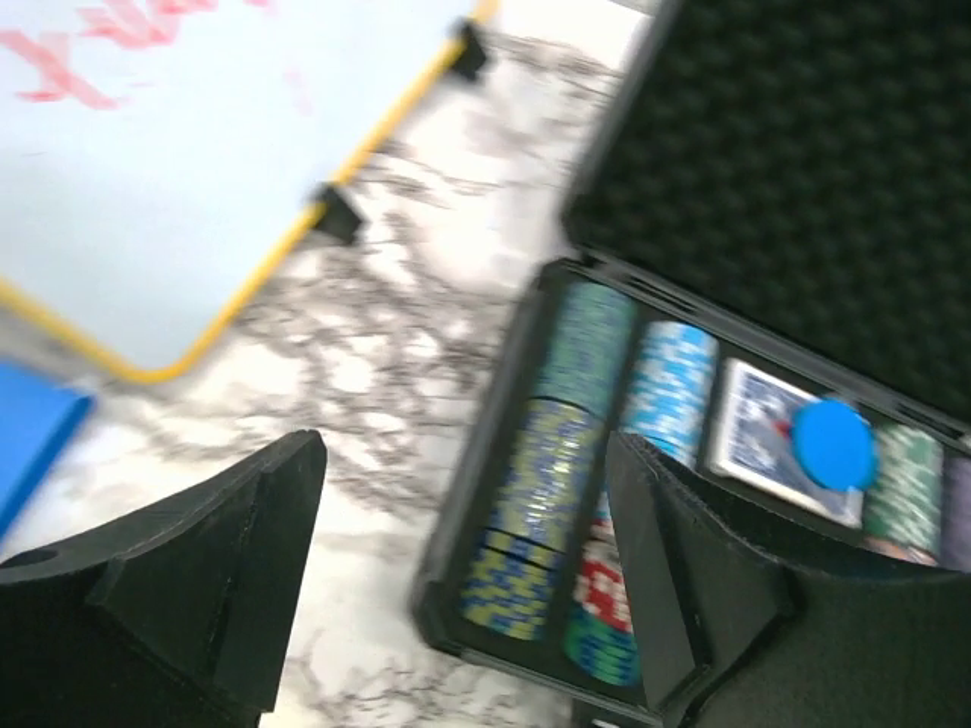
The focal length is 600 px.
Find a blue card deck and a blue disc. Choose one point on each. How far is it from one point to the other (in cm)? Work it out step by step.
Blue card deck: at (750, 451), depth ≈ 31.7 cm
Blue disc: at (835, 446), depth ≈ 31.3 cm
Difference in the image plane ≈ 4.4 cm
Depth difference = 31.7 − 31.3 = 0.4 cm
Total distance = √(difference in the image plane² + depth difference²) = √(4.4² + 0.4²) = 4.4 cm
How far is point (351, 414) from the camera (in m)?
0.327
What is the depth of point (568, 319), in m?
0.311
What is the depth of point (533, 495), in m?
0.272
